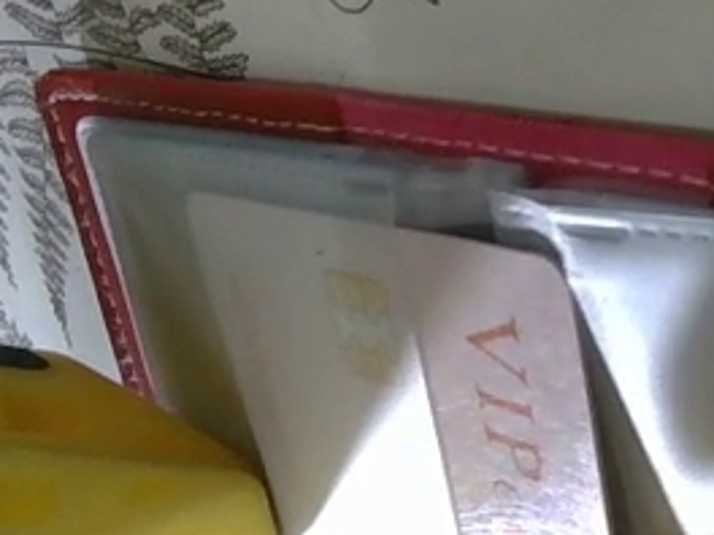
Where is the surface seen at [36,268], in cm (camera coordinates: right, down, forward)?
(-5.3, 0.0, 19.1)

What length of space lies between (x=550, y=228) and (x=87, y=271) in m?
0.106

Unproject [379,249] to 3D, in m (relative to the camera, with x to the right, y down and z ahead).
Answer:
(0.002, -0.002, 0.099)

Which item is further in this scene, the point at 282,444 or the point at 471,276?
the point at 282,444

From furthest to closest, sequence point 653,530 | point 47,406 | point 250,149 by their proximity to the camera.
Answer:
point 47,406 → point 250,149 → point 653,530

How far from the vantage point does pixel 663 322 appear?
0.078 m

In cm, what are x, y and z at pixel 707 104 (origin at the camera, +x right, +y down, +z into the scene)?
(2.5, -1.2, 7.2)

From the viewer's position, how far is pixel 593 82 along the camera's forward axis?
0.079m

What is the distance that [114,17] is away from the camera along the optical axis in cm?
13.4

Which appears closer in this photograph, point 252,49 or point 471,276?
point 471,276

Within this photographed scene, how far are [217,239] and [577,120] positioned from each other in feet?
0.165

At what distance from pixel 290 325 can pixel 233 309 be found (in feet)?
0.035

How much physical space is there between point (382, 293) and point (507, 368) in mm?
15

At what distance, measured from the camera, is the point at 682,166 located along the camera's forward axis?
2.95 inches

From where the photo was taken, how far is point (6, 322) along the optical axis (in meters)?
0.215

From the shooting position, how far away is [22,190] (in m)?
0.180

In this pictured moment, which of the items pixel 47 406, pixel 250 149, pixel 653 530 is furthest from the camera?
pixel 47 406

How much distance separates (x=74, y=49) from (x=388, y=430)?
2.76 inches

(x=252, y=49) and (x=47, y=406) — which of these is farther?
(x=47, y=406)

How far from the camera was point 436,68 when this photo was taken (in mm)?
93

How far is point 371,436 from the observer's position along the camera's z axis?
11.2 cm

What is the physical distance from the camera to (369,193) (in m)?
0.098

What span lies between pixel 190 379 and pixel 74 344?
59 millimetres
